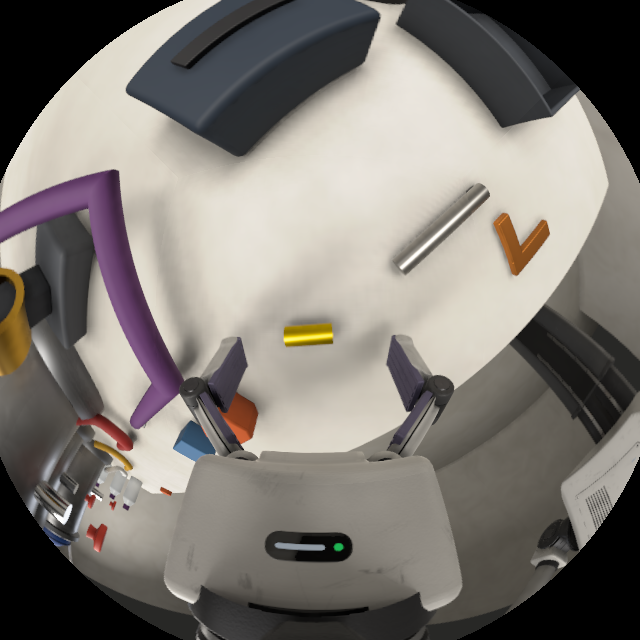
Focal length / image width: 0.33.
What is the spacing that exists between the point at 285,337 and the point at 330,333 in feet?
0.106

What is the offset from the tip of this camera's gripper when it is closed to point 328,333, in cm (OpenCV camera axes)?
(0.8, -1.1, 1.3)

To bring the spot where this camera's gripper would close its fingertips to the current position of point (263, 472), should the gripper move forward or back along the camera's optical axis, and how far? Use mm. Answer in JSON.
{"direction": "back", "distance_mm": 91}

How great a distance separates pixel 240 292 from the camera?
0.148 m

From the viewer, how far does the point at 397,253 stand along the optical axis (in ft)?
0.441

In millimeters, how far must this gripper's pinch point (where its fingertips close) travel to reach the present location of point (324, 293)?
42

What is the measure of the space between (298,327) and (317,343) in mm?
18

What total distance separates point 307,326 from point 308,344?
0.013 metres

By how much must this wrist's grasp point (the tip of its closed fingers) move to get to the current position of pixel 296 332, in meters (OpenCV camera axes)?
(-0.014, -0.011, 0.014)

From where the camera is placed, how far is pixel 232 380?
111 mm

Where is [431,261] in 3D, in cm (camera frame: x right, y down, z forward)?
(8.2, -4.3, 13.6)

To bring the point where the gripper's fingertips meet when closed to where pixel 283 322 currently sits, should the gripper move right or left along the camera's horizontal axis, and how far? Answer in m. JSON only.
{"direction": "left", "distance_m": 0.026}

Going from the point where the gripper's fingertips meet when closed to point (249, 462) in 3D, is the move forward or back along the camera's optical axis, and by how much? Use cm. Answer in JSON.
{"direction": "back", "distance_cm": 8.8}

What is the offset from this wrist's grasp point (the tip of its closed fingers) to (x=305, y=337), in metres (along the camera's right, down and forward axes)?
(-0.008, -0.008, 0.013)

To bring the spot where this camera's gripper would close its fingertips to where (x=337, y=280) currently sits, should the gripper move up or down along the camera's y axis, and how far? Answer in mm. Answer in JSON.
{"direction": "up", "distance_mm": 48}

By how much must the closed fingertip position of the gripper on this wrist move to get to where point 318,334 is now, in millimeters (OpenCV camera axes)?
(1, -10, 13)

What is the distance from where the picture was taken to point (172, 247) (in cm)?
12.9

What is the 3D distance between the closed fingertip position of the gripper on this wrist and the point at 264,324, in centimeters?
5.1

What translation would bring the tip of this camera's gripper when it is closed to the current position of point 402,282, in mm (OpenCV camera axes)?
(63, -48, 9)

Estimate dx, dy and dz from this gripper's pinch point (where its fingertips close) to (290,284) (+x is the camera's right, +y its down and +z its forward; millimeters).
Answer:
(-18, -45, 11)
